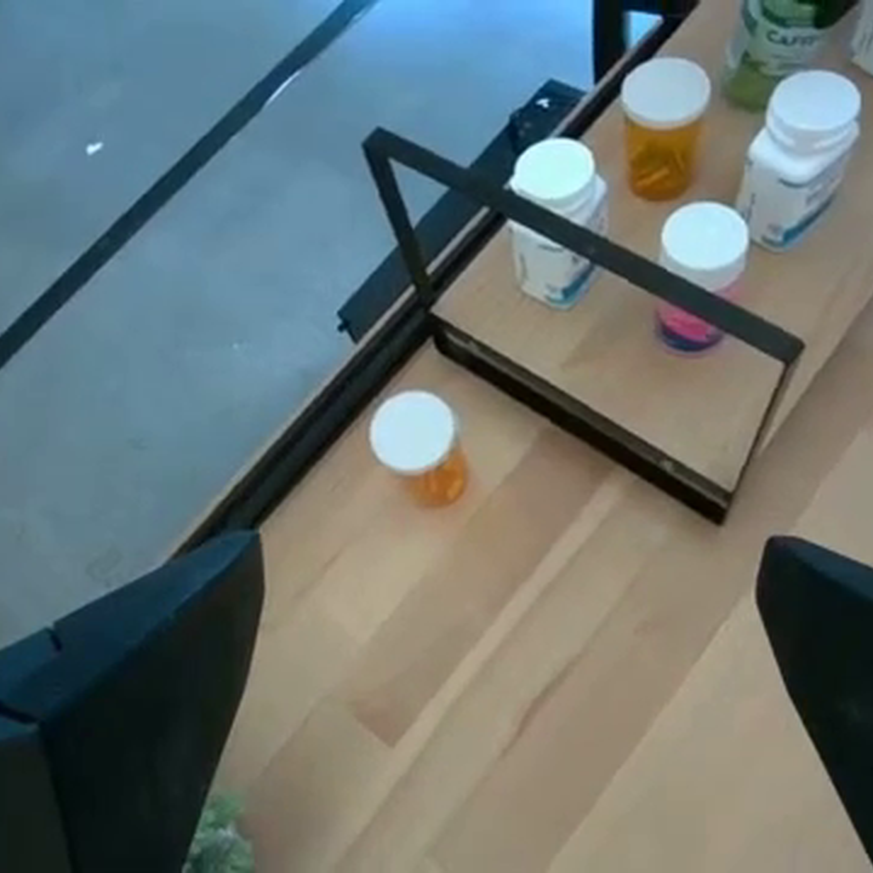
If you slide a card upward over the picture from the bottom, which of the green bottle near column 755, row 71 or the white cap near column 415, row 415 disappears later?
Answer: the green bottle
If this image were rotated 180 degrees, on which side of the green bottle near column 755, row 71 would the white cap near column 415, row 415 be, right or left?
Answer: right
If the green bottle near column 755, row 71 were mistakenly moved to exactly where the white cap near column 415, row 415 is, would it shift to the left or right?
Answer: left
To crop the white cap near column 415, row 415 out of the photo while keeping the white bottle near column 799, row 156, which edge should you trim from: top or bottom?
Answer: bottom
